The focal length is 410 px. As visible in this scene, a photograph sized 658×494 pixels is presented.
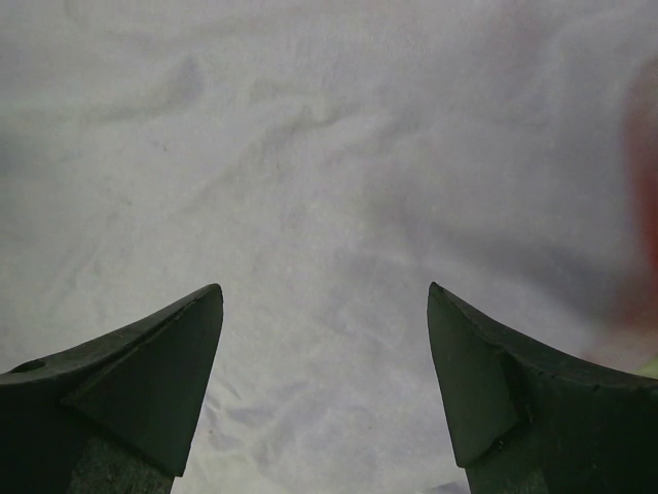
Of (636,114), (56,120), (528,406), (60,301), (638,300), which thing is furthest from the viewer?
(60,301)

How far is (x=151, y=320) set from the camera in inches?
4.16

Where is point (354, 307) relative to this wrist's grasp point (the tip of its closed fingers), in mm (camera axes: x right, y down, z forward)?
(15, 17, 84)

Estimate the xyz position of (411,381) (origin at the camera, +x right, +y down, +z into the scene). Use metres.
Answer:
(0.044, 0.080, 0.238)

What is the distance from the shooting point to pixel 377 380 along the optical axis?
0.803ft

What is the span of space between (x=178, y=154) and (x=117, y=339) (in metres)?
0.166

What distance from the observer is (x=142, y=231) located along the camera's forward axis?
0.261 m

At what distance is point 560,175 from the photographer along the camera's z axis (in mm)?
181

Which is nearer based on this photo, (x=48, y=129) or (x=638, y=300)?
(x=638, y=300)

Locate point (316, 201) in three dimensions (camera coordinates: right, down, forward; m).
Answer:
(-0.012, -0.024, 0.219)

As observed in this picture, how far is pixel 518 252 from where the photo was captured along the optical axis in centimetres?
19.7

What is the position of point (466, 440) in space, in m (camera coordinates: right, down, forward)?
(0.033, 0.050, 0.103)

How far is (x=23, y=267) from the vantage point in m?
0.307

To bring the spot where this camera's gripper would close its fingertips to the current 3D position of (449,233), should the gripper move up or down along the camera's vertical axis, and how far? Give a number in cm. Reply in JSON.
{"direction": "up", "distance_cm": 2.5}

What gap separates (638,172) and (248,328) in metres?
0.224

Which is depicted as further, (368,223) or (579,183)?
(368,223)

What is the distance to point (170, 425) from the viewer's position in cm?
10.4

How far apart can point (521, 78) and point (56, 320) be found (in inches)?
14.10

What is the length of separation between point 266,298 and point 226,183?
0.241 feet

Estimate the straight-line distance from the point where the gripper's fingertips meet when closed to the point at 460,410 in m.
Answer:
0.062

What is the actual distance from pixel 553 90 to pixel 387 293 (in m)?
0.126

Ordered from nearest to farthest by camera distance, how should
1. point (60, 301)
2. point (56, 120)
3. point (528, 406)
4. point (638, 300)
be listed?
point (528, 406) < point (638, 300) < point (56, 120) < point (60, 301)

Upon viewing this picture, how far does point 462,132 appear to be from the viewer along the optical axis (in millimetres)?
187

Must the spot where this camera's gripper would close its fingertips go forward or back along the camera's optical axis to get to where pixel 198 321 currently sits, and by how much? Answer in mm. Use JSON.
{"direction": "back", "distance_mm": 26}

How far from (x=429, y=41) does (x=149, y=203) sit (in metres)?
0.186

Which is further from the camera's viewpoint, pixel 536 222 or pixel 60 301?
pixel 60 301

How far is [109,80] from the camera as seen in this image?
233 mm
